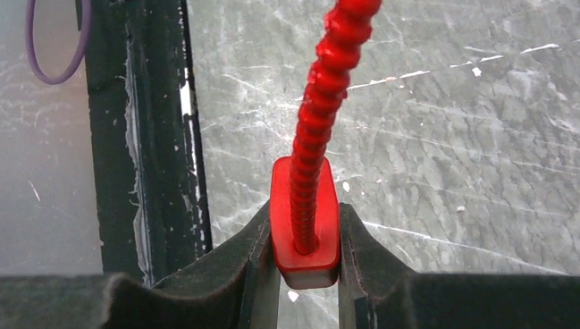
Q: 3 centimetres — is the surface at (215, 282) closer than that to the camera? Answer yes or no.
A: No
Q: How much distance separates the camera from the surface at (60, 121), in cm? Digits only.
A: 43.9
Q: How far into the scene is the surface at (156, 63), counting from the camera, in cm? Digits only.
A: 40.5
Q: i need the depth for the surface at (502, 173)
In cm, please. Digits only.
A: 29.0
Q: What is the true 3D distance from the surface at (156, 63) to the surface at (411, 149), in cm? Digits only.
A: 26.7
Q: Looking at this photo, what's the depth of the surface at (411, 149), in cm? Digits only.
A: 31.5
